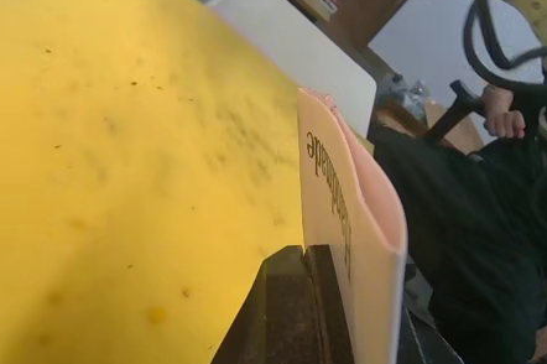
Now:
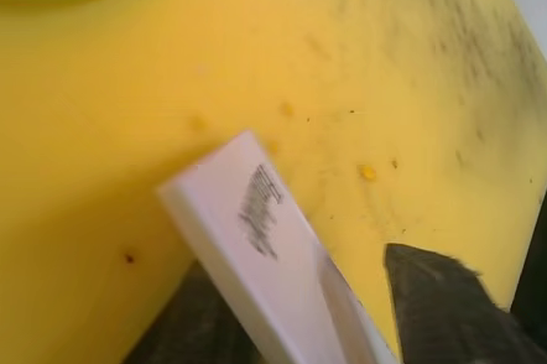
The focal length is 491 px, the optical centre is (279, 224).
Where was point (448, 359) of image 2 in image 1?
on the gripper
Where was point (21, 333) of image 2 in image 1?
out of view
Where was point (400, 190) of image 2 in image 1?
[196, 313]
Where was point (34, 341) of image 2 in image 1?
out of view
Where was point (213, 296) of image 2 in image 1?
on the gripper
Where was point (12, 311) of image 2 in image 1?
out of view
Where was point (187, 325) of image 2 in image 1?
on the gripper
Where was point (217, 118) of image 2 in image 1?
out of view
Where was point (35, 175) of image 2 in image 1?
out of view
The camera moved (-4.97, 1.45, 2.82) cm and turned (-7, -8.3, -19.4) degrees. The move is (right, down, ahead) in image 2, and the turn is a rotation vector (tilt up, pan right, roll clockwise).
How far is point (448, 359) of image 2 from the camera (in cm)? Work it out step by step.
Match in image 1: it moves with the camera, so can't triangulate
Depth ≈ 6.5 cm
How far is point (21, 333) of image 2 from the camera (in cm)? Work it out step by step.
Match in image 1: out of view, so can't triangulate
Depth ≈ 7.4 cm
